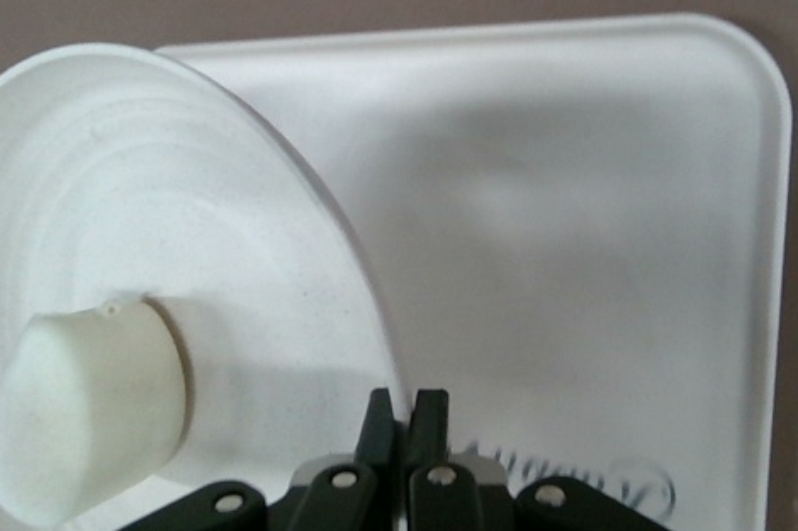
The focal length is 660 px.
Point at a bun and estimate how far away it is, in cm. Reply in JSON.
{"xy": [84, 414], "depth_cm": 17.7}
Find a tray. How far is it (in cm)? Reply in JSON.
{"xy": [620, 219], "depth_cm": 23.2}
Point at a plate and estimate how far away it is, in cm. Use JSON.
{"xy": [109, 184], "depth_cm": 20.7}
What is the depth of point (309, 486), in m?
0.116
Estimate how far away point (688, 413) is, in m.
0.227
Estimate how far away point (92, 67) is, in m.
0.191
